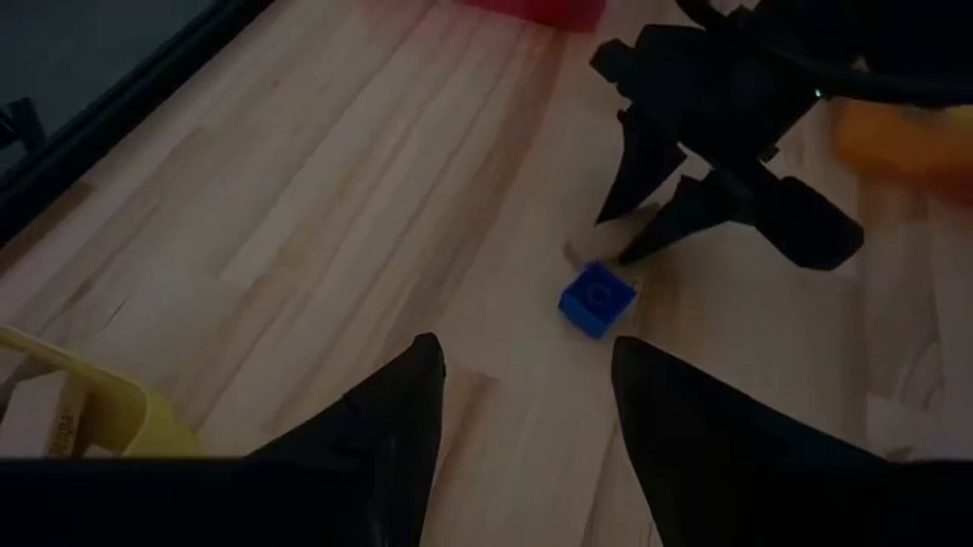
Is the wooden block at (x=38, y=427) located up or down from the small blue studded brick at (x=599, y=295), as seen in the picture?
down
Which way does the wooden block at (x=38, y=427) need to move, left or right, to be horizontally centred in the photo?
right
Is the small blue studded brick at (x=599, y=295) less than 0.02 m wide from edge to edge?
no
quick one: does the small blue studded brick at (x=599, y=295) move right or left to get to the wooden block at (x=38, y=427)?
left
